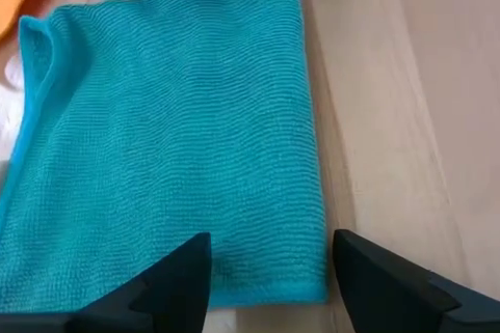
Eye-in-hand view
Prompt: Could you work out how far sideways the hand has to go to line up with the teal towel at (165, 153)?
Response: Close to 3.8 cm to the left.

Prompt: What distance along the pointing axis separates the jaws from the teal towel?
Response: Roughly 3.1 cm.

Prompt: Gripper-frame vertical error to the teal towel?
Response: Target offset 2.4 cm up.

